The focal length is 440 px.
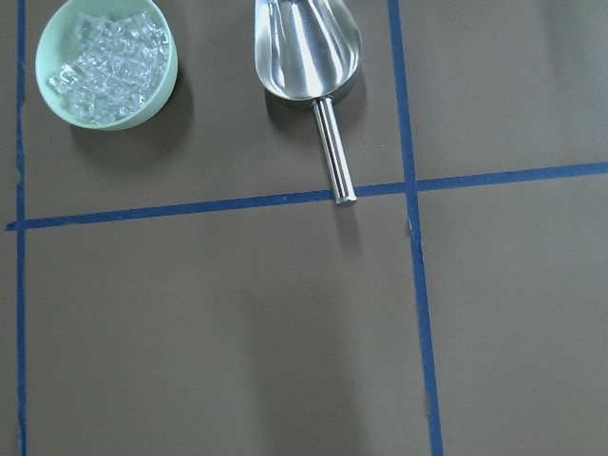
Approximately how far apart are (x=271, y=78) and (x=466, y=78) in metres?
0.18

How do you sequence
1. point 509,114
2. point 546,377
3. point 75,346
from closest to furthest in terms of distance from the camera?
point 546,377 < point 509,114 < point 75,346

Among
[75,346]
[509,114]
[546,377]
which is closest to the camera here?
[546,377]

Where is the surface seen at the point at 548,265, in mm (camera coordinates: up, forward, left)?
(-34, 383, -212)

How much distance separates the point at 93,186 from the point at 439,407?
1.299ft

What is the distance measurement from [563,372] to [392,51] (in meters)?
0.33

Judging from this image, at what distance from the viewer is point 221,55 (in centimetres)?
44.5

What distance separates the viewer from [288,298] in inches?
16.26

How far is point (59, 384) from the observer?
439 millimetres

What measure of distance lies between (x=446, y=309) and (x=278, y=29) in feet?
0.99

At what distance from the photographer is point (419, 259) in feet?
1.31

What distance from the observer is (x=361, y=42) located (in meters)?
0.38

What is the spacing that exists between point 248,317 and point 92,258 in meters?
0.17

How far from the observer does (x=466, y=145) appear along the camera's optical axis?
1.318 ft

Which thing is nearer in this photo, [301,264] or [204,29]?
[301,264]

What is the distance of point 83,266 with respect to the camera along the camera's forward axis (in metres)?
0.45

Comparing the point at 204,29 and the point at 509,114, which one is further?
the point at 204,29

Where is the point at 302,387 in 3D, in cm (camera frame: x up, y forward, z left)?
(-14.8, 40.4, 0.2)

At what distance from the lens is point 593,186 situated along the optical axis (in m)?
0.38

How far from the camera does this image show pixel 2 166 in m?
0.47

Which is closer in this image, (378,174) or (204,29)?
(378,174)

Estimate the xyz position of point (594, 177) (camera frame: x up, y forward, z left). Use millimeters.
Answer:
(43, 384, -253)

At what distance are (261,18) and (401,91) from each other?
149mm
